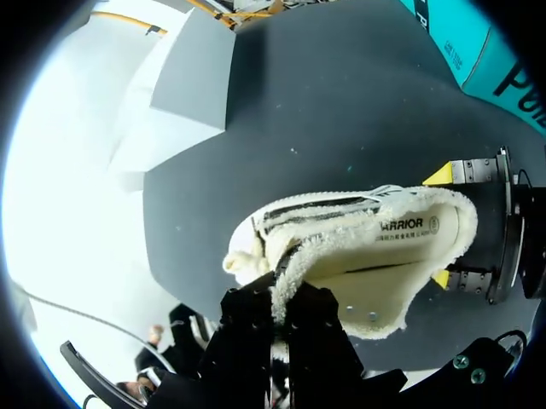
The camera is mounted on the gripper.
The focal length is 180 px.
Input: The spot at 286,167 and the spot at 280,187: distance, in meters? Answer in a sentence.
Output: distance from the spot at 286,167 to the spot at 280,187 is roughly 0.027 meters
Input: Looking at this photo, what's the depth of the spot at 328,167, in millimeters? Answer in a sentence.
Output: The spot at 328,167 is at a depth of 197 millimeters.
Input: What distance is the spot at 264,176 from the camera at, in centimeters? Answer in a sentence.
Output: The z-distance from the camera to the spot at 264,176 is 23.9 centimeters.
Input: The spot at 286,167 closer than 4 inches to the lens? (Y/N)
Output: N.
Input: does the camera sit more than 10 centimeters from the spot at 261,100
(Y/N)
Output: Y.
